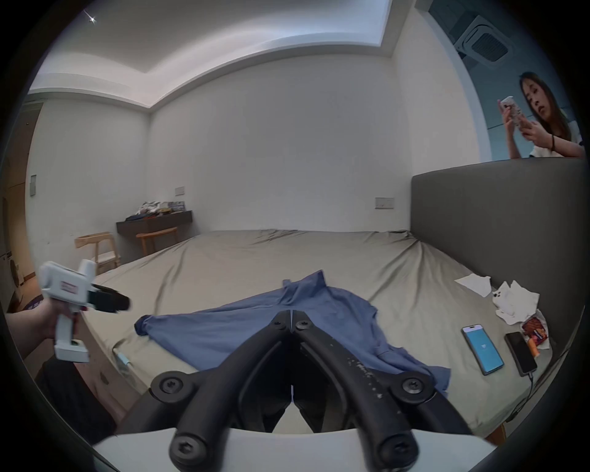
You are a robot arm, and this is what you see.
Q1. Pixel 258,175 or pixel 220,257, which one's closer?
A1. Pixel 220,257

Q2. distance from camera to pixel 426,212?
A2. Around 100.1 cm

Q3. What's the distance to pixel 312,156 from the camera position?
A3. Around 140.1 cm

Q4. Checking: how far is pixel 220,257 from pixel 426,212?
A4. Around 139.0 cm

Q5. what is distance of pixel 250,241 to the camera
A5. Around 127.3 cm

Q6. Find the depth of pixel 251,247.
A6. Around 111.1 cm

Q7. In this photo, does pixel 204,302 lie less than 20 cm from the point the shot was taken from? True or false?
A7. False

